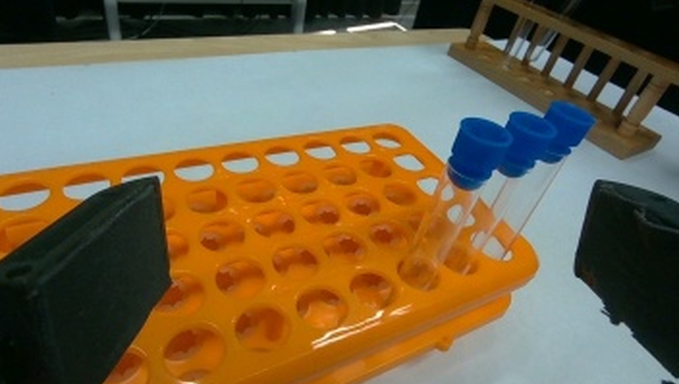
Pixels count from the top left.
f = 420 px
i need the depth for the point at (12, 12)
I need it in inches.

In this image, the depth of the point at (12, 12) is roughly 53.9 inches.

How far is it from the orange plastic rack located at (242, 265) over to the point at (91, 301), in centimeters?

The actual distance between the orange plastic rack located at (242, 265) and the point at (91, 301) is close to 10.1 centimeters.

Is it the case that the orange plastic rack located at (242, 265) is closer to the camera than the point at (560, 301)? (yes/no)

Yes

